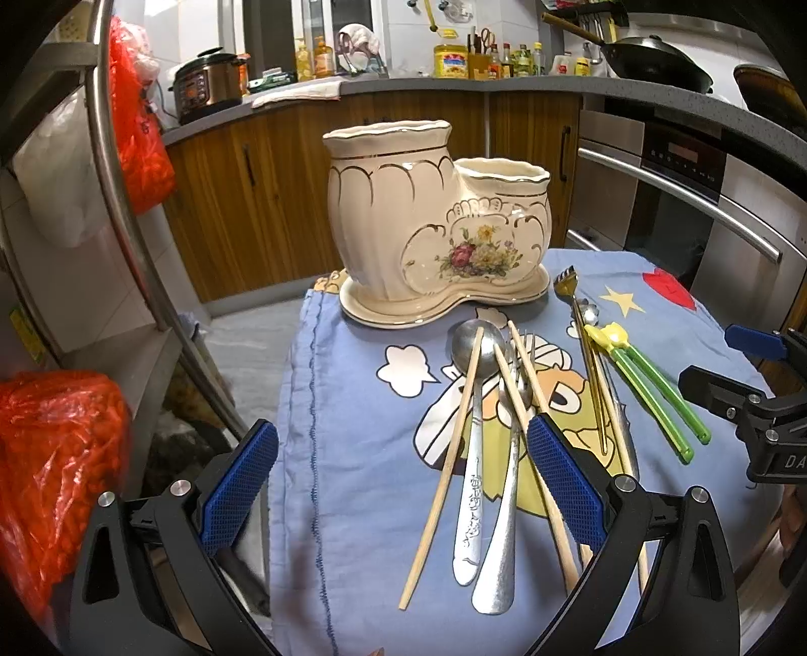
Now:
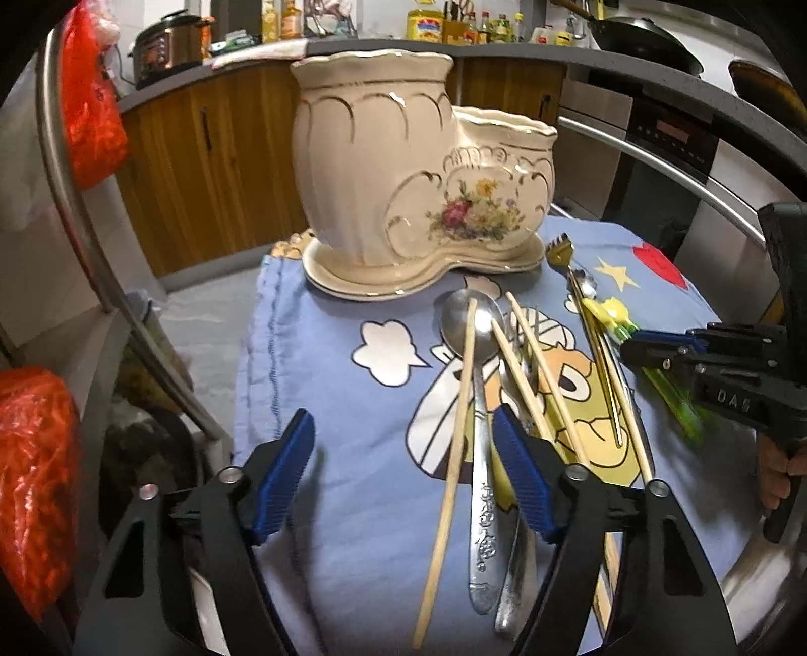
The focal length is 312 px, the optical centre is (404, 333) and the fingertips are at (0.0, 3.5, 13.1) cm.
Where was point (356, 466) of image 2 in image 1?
[370, 456]
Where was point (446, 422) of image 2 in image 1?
[448, 426]
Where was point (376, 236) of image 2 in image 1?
[395, 277]
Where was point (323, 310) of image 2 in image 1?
[355, 336]
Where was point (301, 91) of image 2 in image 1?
[332, 159]
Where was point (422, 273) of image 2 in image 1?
[438, 305]
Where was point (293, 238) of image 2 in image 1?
[332, 275]
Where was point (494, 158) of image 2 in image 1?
[491, 207]
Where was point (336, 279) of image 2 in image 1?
[366, 310]
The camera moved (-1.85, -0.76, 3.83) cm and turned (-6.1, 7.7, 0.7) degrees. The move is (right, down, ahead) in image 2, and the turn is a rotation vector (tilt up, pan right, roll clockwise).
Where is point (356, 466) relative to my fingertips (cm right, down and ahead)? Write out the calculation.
In image 1: (370, 456)
Lens distortion: small
Corrected for the turn = (370, 456) rotated by (6.1, -7.7, -0.7) degrees = (330, 422)
Parallax in y = 422 − 466 = -44 px
Pixels from centre = 422 − 333 = 89 px
Depth = (focal length × move down − pixels from centre × move ahead) / parallax = (312 × (-0.76) − 89 × 3.83) / (-44) = (-237.12 − 340.87) / (-44) = -577.99 / (-44) = 13.1 cm
Right of the camera ≈ -2.2 cm
Down from the camera ≈ 6.0 cm
Offset = (right, down, depth) − fingertips = (-2.2, 6.0, 13.1) − (0.0, 3.5, 13.1) = (-2.2, 2.5, 0.0) cm
Between the fingers? no
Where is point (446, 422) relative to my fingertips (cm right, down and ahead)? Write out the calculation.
In image 1: (448, 426)
Lens distortion: small
Corrected for the turn = (448, 426) rotated by (6.1, -7.7, -0.7) degrees = (406, 390)
Parallax in x = 406 − 446 = -40 px
Pixels from centre = 406 − 404 = 2 px
Depth = (focal length × move right − pixels from centre × move ahead) / parallax = (312 × (-1.85) − 2 × 3.83) / (-40) = (-577.2 − 7.66) / (-40) = -584.86 / (-40) = 14.6 cm
Right of the camera = (x − centre x) × depth / focal length = (446 − 404) × 14.6 / 312 = 2.0 cm
Down from the camera = (y − centre y) × depth / focal length = (422 − 333) × 14.6 / 312 = 4.2 cm
Offset = (right, down, depth) − fingertips = (2.0, 4.2, 14.6) − (0.0, 3.5, 13.1) = (2.0, 0.7, 1.5) cm
Between the fingers? maybe
